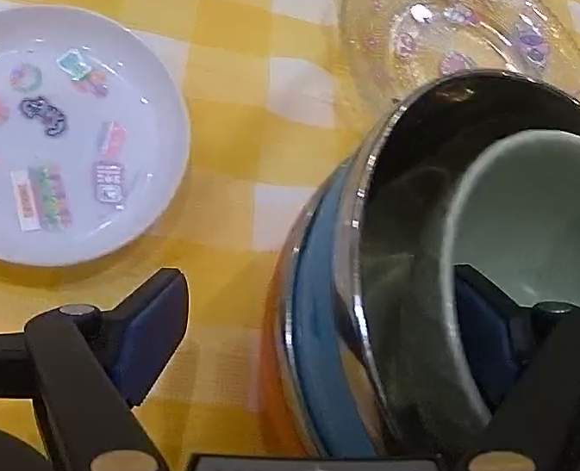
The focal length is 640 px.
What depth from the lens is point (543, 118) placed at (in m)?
0.150

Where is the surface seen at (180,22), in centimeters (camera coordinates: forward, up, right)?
(24.4, 8.4, -4.4)

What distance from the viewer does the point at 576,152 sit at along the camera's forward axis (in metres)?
0.144

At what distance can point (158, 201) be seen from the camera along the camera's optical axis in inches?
8.06

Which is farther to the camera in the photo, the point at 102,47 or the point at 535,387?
the point at 102,47

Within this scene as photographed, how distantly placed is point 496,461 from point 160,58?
205 mm

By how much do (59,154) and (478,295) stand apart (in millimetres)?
148

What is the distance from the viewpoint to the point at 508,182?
0.149 m

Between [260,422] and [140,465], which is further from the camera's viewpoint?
[260,422]

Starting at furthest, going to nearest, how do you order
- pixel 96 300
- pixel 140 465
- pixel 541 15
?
pixel 541 15
pixel 96 300
pixel 140 465

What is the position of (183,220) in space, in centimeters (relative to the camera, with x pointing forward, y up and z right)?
(21.5, 0.5, -3.6)

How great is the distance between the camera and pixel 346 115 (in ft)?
0.835

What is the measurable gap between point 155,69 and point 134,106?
16mm

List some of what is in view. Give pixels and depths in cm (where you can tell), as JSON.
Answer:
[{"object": "white sticker plate", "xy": [45, 137], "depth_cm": 20.3}, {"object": "clear glass plate", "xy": [449, 25]}, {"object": "pale green bowl", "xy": [561, 215], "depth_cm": 15.9}]

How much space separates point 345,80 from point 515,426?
0.210 m

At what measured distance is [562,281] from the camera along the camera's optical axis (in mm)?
168

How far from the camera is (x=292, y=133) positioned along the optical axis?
0.243 m

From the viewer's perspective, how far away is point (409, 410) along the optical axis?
0.338 feet
